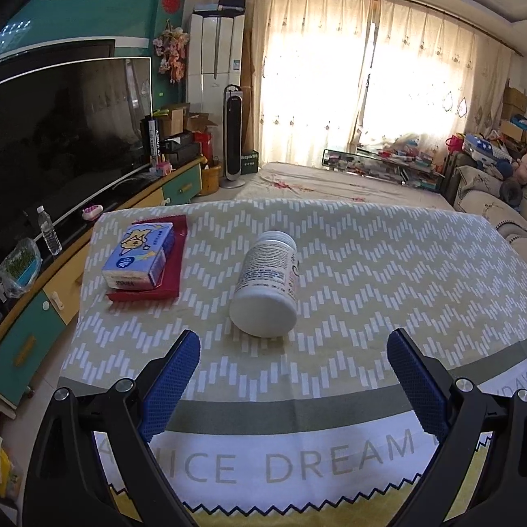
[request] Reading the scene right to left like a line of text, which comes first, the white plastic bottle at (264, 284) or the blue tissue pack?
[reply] the white plastic bottle
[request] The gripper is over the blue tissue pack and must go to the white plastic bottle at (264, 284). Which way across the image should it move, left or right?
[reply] right
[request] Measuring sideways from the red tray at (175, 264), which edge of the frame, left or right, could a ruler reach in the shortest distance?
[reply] left
